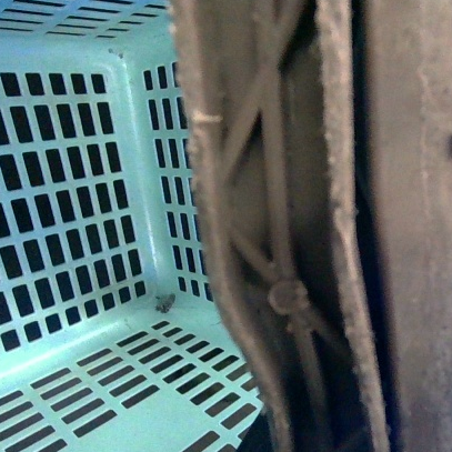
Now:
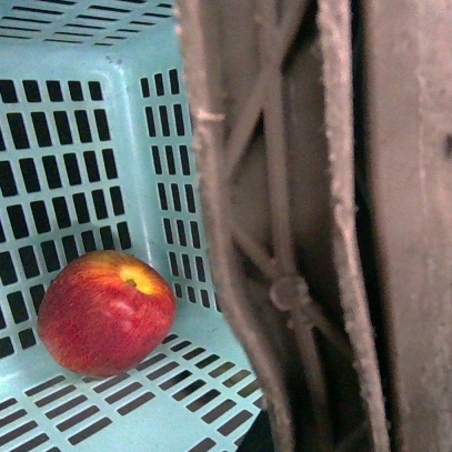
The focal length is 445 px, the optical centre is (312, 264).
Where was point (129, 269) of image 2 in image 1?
moved
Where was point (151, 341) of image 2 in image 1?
moved
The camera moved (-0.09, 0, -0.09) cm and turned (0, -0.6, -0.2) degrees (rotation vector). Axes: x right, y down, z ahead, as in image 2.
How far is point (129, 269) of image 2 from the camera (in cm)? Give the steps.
Same point in image 1: it moved, so can't triangulate
Depth by eye ≈ 25.9 cm
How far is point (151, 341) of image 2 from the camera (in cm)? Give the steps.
Same point in image 1: it moved, so can't triangulate
Depth by eye ≈ 26.4 cm
